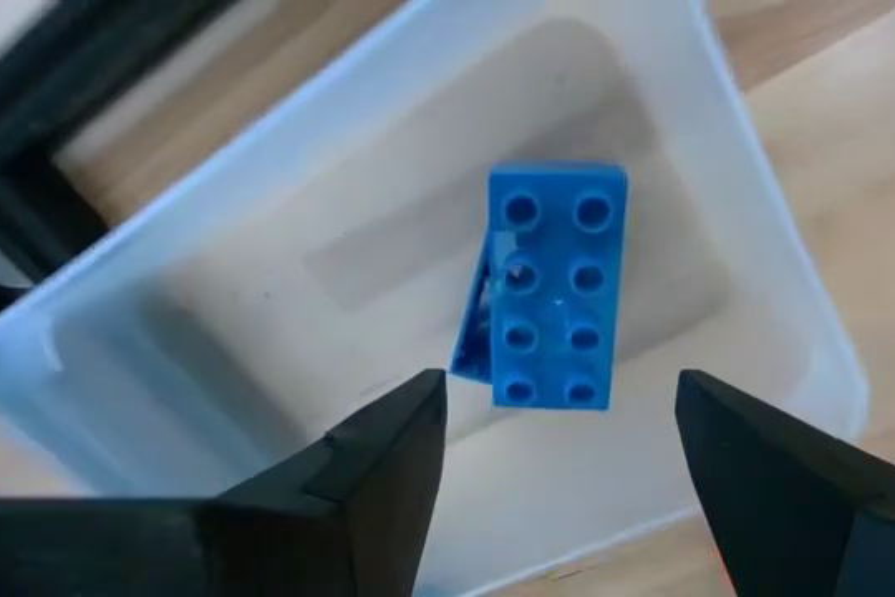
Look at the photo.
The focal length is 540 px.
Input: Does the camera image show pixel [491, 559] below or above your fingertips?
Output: Below
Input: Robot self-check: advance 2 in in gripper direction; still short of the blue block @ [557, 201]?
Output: No
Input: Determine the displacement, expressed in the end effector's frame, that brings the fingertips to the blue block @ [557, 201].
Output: 0.1 in left, then 1.4 in up, then 1.0 in forward
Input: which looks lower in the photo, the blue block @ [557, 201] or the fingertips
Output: The fingertips
